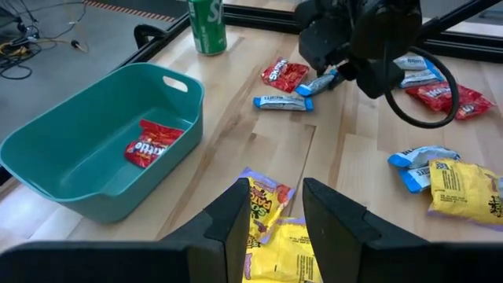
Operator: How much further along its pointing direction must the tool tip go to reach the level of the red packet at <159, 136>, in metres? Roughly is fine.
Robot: 0.23 metres
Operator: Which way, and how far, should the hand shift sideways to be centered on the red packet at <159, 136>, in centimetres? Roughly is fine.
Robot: left: 14 centimetres
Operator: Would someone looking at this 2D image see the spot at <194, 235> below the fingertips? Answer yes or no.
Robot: yes
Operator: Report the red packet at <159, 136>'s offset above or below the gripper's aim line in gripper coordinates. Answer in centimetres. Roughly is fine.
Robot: down: 5 centimetres
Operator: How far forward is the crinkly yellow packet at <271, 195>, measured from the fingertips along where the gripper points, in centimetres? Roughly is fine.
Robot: 16 centimetres
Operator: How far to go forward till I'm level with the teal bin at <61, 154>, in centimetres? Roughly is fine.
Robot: 20 centimetres
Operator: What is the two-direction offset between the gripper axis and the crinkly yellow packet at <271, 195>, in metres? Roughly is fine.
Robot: right: 0.01 metres, down: 0.10 metres
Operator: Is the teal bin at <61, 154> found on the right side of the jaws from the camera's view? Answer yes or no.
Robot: no
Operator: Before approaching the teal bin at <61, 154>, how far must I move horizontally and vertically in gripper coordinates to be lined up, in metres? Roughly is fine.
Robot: left: 0.26 metres, down: 0.07 metres
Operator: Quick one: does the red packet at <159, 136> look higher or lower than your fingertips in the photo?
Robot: higher
